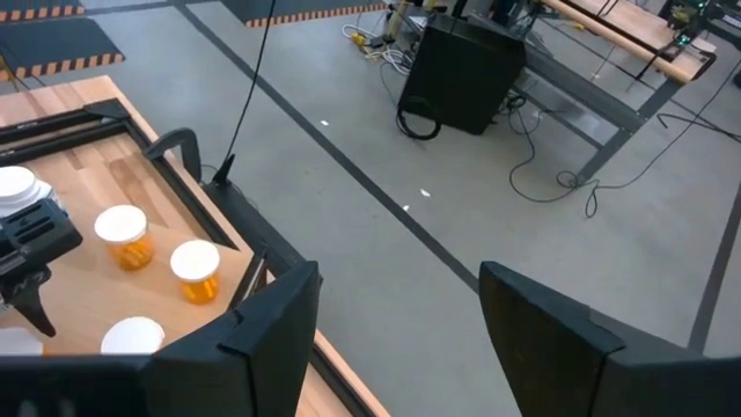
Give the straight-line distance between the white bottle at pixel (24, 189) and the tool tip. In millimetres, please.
around 422 millimetres
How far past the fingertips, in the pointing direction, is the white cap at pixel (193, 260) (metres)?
around 0.235 metres
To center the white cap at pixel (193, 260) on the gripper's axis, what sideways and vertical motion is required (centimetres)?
left: 18.4 centimetres, down: 12.1 centimetres
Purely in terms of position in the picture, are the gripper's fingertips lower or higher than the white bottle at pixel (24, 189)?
lower
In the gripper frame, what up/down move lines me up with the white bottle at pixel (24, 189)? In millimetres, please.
down: 51 millimetres
